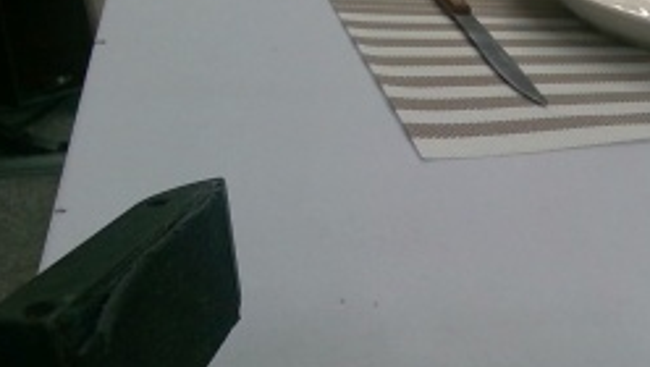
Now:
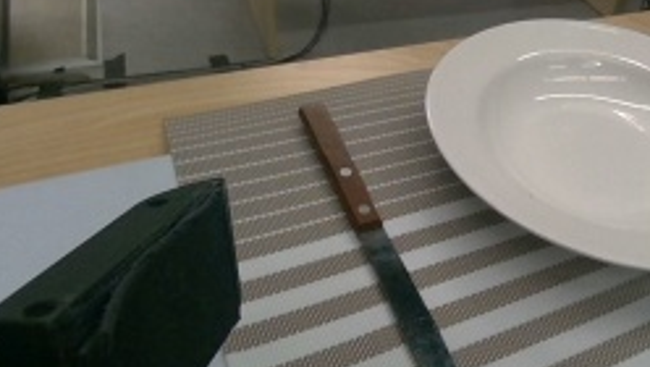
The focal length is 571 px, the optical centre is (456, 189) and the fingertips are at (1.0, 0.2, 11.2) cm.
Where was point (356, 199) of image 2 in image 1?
out of view
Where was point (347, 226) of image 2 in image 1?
[442, 14]
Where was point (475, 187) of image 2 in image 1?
out of view
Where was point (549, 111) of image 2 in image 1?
out of view
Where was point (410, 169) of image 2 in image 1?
out of view
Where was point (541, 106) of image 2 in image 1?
out of view
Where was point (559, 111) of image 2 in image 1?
out of view
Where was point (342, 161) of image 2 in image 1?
out of view
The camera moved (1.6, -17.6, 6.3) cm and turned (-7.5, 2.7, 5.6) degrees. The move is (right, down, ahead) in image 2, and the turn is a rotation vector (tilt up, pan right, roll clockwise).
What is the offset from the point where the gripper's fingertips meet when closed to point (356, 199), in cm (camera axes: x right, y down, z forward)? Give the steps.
Same point in image 1: out of view, so can't triangulate
Depth ≈ 28.6 cm
Right of the camera = (x − centre x) × depth / focal length = (356 − 456) × 28.6 / 571 = -5.0 cm
Down from the camera = (y − centre y) × depth / focal length = (199 − 189) × 28.6 / 571 = 0.5 cm
From the fingertips = (right, down, depth) − fingertips = (-5.0, 0.5, 28.6) − (1.0, 0.2, 11.2) = (-6.0, 0.3, 17.4) cm
Is that point where the fingertips would close? no
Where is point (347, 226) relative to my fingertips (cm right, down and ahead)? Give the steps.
Same point in image 1: (442, 14)
Lens distortion: small
Without the rotation = (442, 14) rotated by (7.5, -2.7, -5.6) degrees = (392, -69)
Parallax in y = -69 − 226 = -295 px
Pixels from centre = -69 − 189 = -258 px
Depth = (focal length × move down − pixels from centre × move ahead) / parallax = (571 × (-17.6) − (-258) × 6.3) / (-295) = (-10049.6 − (-1625.4)) / (-295) = -8424.2 / (-295) = 28.6 cm
Right of the camera = (x − centre x) × depth / focal length = (347 − 456) × 28.6 / 571 = -5.5 cm
Down from the camera = (y − centre y) × depth / focal length = (226 − 189) × 28.6 / 571 = 1.9 cm
From the fingertips = (right, down, depth) − fingertips = (-5.5, 1.9, 28.6) − (1.0, 0.2, 11.2) = (-6.5, 1.7, 17.4) cm
Is that point where the fingertips would close? no
